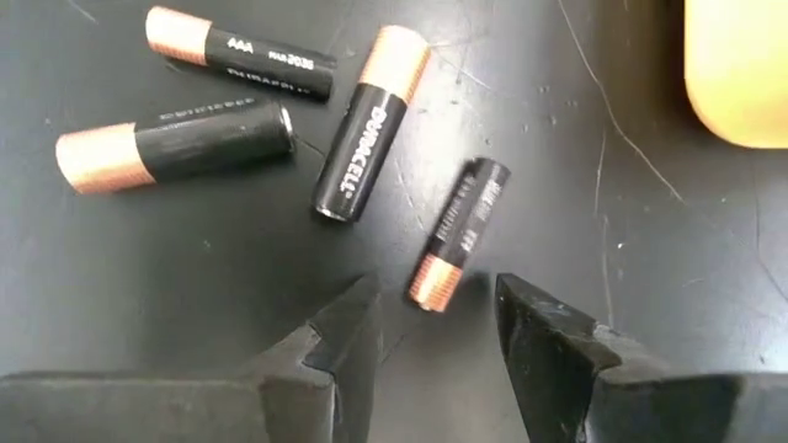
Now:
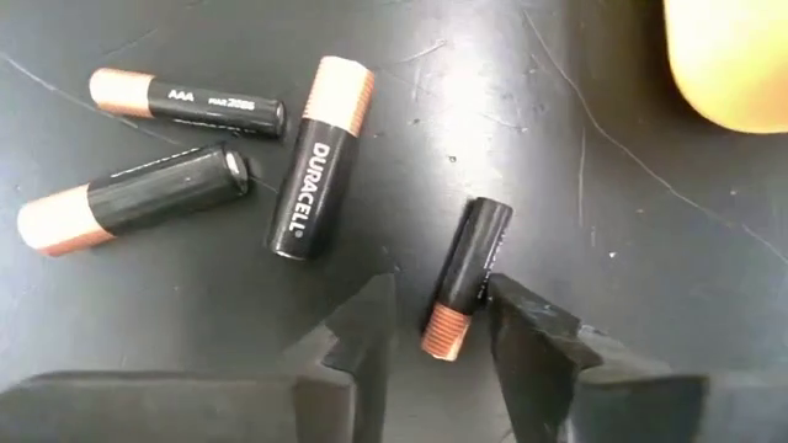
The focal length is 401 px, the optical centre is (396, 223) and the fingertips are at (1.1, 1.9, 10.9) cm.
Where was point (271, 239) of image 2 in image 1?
[318, 198]
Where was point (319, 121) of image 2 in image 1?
[377, 86]
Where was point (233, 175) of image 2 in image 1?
[286, 130]
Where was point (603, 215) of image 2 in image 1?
[613, 212]
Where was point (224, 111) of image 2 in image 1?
[282, 67]
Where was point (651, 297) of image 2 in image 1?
[647, 287]
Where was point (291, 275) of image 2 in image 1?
[328, 237]
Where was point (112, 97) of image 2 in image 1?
[168, 38]
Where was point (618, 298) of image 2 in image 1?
[618, 286]
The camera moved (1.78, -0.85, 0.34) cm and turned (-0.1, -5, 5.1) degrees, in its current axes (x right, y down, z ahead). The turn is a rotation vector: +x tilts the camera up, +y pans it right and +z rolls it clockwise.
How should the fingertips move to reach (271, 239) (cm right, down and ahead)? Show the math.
Same point in image 1: (318, 198)
Lens distortion: small
Corrected for the turn = (318, 198) rotated by (0.1, 5, -5.1) degrees = (352, 203)
Disparity in x = 352 - 271 = 81 px
Pixels from centre = 352 - 396 = -44 px
Depth = (focal length * move right - pixels from centre * move ahead) / disparity = (401 * 1.78 - (-44) * 0.34) / 81 = (713.78 - (-14.96)) / 81 = 728.74 / 81 = 9.0 cm
Right of the camera = (x - centre x) * depth / focal length = (271 - 396) * 9.0 / 401 = -2.8 cm
Down from the camera = (y - centre y) * depth / focal length = (239 - 223) * 9.0 / 401 = 0.4 cm
From the fingertips = (right, down, depth) - fingertips = (-2.8, 0.4, 9.0) - (1.1, 1.9, 10.9) = (-3.9, -1.5, -1.9) cm
Between the fingers? no
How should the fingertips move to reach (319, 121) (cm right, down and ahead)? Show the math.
Same point in image 1: (377, 86)
Lens distortion: small
Corrected for the turn = (377, 86) rotated by (0.1, 5, -5.1) degrees = (400, 86)
Disparity in x = 400 - 319 = 81 px
Pixels from centre = 400 - 396 = 4 px
Depth = (focal length * move right - pixels from centre * move ahead) / disparity = (401 * 1.78 - 4 * 0.34) / 81 = (713.78 - 1.36) / 81 = 712.42 / 81 = 8.8 cm
Right of the camera = (x - centre x) * depth / focal length = (319 - 396) * 8.8 / 401 = -1.7 cm
Down from the camera = (y - centre y) * depth / focal length = (121 - 223) * 8.8 / 401 = -2.2 cm
From the fingertips = (right, down, depth) - fingertips = (-1.7, -2.2, 8.8) - (1.1, 1.9, 10.9) = (-2.8, -4.1, -2.1) cm
Between the fingers? no
